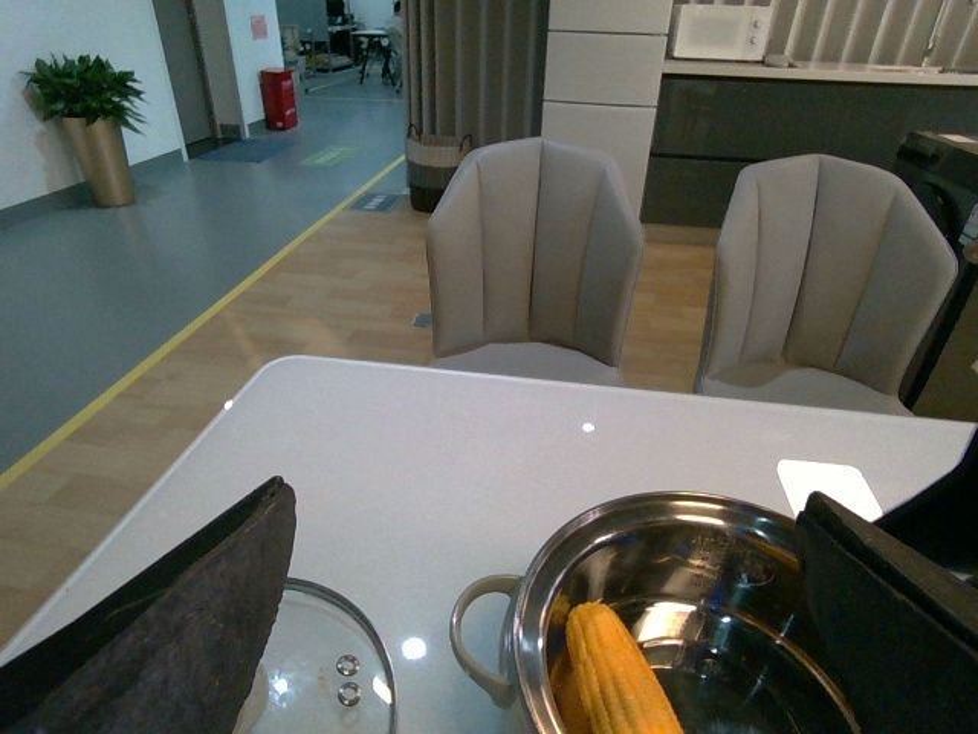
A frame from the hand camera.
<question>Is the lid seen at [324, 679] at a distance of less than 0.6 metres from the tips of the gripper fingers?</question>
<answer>Yes.</answer>
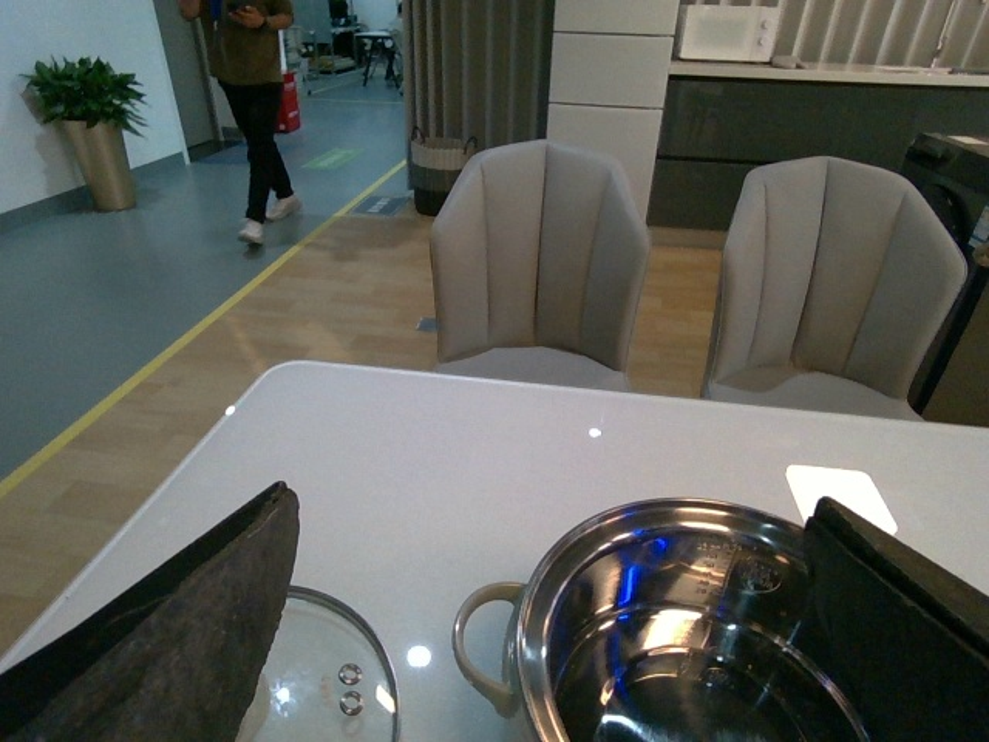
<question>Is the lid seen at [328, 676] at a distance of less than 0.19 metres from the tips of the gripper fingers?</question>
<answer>No.</answer>
